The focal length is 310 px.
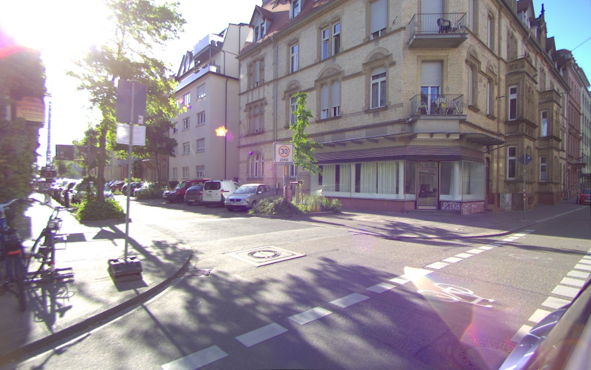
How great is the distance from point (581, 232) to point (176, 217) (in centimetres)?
1490

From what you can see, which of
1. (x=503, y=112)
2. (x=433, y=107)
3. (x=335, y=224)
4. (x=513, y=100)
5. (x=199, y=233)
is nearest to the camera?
(x=199, y=233)

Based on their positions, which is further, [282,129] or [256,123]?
[256,123]

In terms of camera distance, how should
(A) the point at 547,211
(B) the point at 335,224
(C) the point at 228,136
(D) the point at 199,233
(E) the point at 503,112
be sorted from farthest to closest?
(C) the point at 228,136 > (E) the point at 503,112 > (A) the point at 547,211 > (B) the point at 335,224 > (D) the point at 199,233

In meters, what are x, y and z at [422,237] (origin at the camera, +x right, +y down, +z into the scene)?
(3.91, 1.60, 9.11)

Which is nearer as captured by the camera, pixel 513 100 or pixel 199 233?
pixel 199 233

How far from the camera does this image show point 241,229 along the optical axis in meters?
9.25

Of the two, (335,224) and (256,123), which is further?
(256,123)

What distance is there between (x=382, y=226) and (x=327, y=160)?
9.21 meters

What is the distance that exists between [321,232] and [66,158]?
10439 millimetres

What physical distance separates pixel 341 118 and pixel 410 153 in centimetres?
502

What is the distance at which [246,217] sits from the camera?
12.5 meters

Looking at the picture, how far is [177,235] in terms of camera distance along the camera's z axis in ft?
27.4

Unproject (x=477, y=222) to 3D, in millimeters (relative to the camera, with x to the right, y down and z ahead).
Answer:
(7292, 1536, 11985)

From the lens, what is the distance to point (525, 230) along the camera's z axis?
33.9 ft

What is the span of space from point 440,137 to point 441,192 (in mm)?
2761

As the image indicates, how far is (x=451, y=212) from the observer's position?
1505 cm

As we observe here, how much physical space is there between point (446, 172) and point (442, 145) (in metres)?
4.63

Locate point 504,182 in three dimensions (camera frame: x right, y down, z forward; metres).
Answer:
(13.41, 0.03, 19.25)

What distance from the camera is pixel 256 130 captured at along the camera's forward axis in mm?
26081

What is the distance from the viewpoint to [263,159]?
24.5 metres

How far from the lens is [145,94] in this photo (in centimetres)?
491

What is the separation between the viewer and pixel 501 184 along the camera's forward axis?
1888 cm
